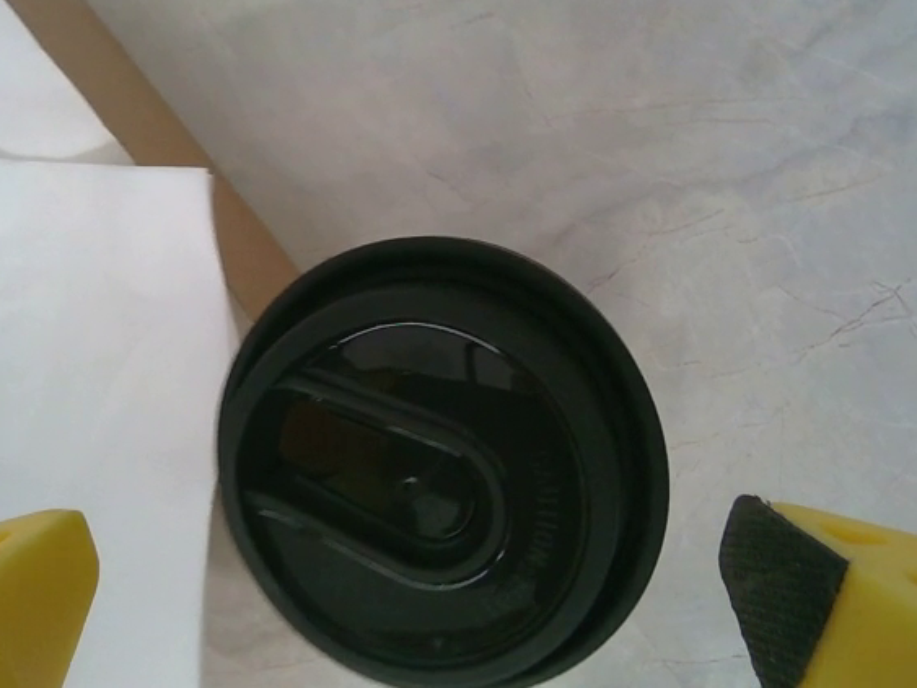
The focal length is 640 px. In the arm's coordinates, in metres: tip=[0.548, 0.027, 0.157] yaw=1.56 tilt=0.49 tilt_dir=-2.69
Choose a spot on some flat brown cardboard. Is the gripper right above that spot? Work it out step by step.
Flat brown cardboard: at (85, 77)
Going straight down, the gripper lands at: (436, 497)
Offset right in the image ≈ -0.133 m
Offset up in the image ≈ 0.109 m
Image right, in the arm's axes = (cos(yaw), sin(yaw)) = (cos(1.56), sin(1.56)) = (0.011, 1.000)
Image up, in the arm's axes = (-sin(yaw), cos(yaw)) = (-1.000, 0.011)
Move = offset right × image right + offset up × image up = -0.133 × (0.011, 1.000) + 0.109 × (-1.000, 0.011) = (-0.110, -0.132) m
Target = tip + move = (0.548, 0.027) + (-0.110, -0.132) = (0.438, -0.105) m
Length of the move = √((-0.110)² + (-0.132)²) = 0.172 m
Lined up (within 0.02 m)? 0.172 ≥ 0.02, so no
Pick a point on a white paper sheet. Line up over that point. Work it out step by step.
White paper sheet: at (36, 364)
Going straight down, the gripper lands at: (436, 497)
Offset right in the image ≈ -0.159 m
Offset up in the image ≈ 0.010 m
Image right, in the arm's axes = (cos(yaw), sin(yaw)) = (cos(1.56), sin(1.56)) = (0.011, 1.000)
Image up, in the arm's axes = (-sin(yaw), cos(yaw)) = (-1.000, 0.011)
Move = offset right × image right + offset up × image up = -0.159 × (0.011, 1.000) + 0.010 × (-1.000, 0.011) = (-0.012, -0.159) m
Target = tip + move = (0.548, 0.027) + (-0.012, -0.159) = (0.536, -0.132) m
Length of the move = √((-0.012)² + (-0.159)²) = 0.159 m
Already lined up (within 0.02 m)? 0.159 ≥ 0.02, so no
